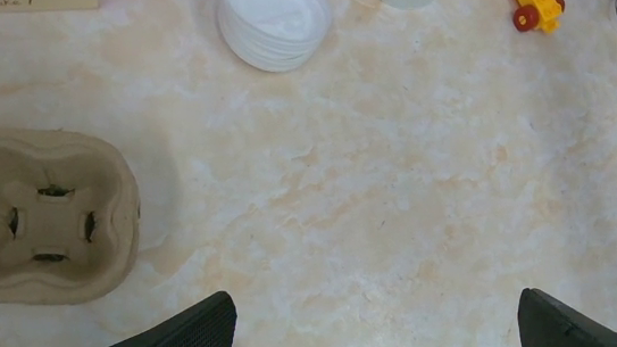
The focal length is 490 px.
**Which side would I find the brown moulded-pulp tray at column 15, row 206 on relative to my fingers, left or right?
A) left
B) right**
A

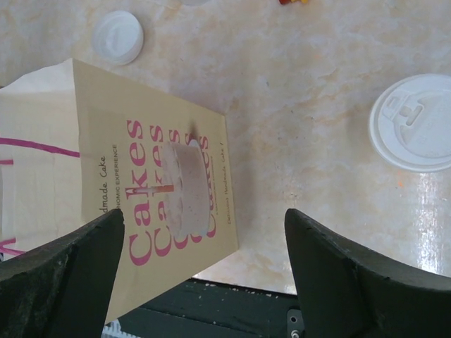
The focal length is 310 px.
**Which side would I find the white lid at column 428, row 116 on relative to my fingers, left or right?
A) right
B) left**
A

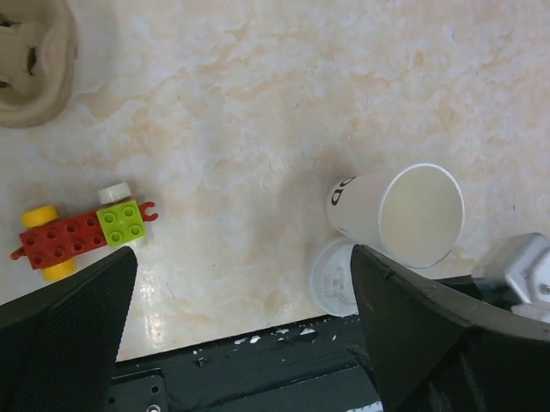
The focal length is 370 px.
**Which side would I find the white paper cup at column 423, row 221 on relative to my fingers, left or right?
A) left
B) right**
B

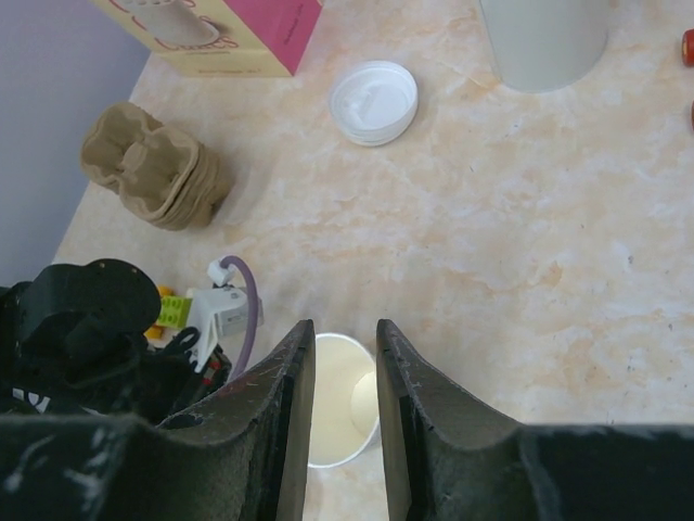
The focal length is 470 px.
**Which side would I find the white lid at column 375, row 91 on relative to my fingers, left or right?
A) right
B) left**
A

